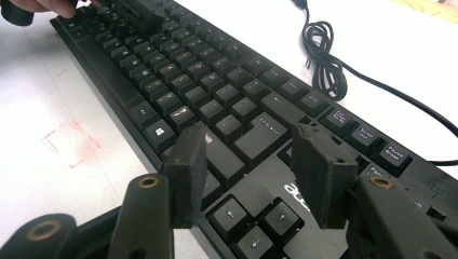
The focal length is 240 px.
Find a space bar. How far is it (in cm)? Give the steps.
Position in the image: (118, 84)
Edge pixels: (101, 79), (116, 67)
Size in pixels = √((116 − 101)² + (79 − 67)²) = 19 px
Real size ≈ 1.6 cm
Depth = focal length × real size ÷ size in pixels = 240 × 1.6 ÷ 19 = 20.2 cm
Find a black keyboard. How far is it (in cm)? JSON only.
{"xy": [178, 77], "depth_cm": 19.2}
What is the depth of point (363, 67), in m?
0.23
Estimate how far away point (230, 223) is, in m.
0.12
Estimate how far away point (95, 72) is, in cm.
20.3
